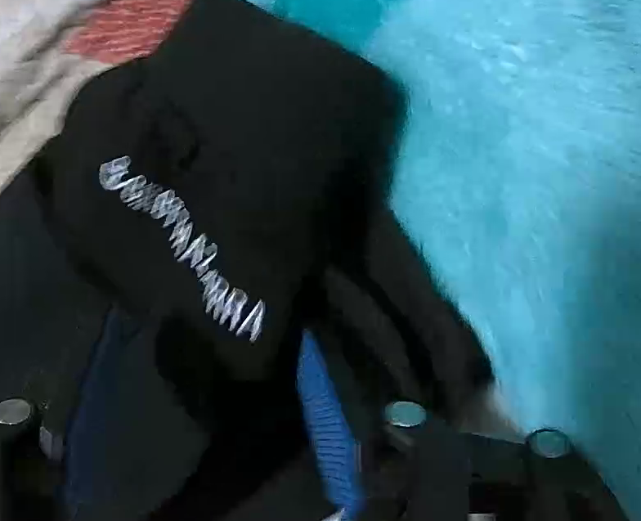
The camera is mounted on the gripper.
Prompt: Give me the depth of the spot at (554, 437). A rough figure will do.
Response: Somewhere near 8 centimetres.

Prompt: Report the point-to-point distance between the spot at (554, 437) and the spot at (580, 199). A rough figure will do.
Response: About 4 centimetres apart.

Prompt: the depth at the spot at (114, 259)? A rough figure will do.
Response: Somewhere near 13 centimetres.

Prompt: I need the depth offset of the spot at (284, 243) relative to the spot at (400, 476), please. A rough figure will do.
Response: Just about 3 centimetres.

Prompt: which is nearer, the spot at (440, 325) or the spot at (580, 199)
Response: Going with the spot at (580, 199).

Prompt: Depth to the spot at (143, 117), please. A rough figure will do.
Response: 13 centimetres or so.

